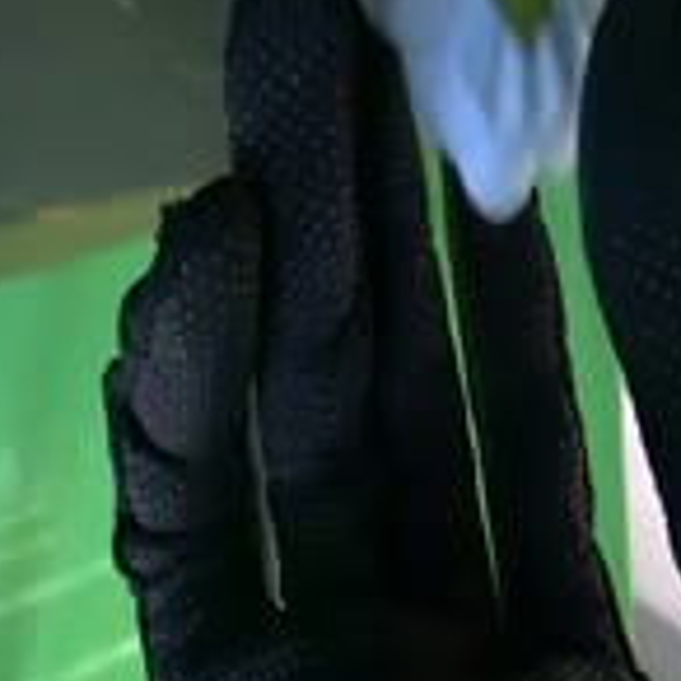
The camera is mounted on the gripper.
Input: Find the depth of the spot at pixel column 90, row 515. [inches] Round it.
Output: around 46 in
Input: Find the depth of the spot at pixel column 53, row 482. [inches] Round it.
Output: around 46 in
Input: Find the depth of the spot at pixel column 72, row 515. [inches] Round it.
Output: around 46 in
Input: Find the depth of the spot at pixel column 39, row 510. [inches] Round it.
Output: around 46 in
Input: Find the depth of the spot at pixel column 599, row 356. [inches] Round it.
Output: around 50 in
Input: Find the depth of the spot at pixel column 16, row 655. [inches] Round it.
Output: around 45 in
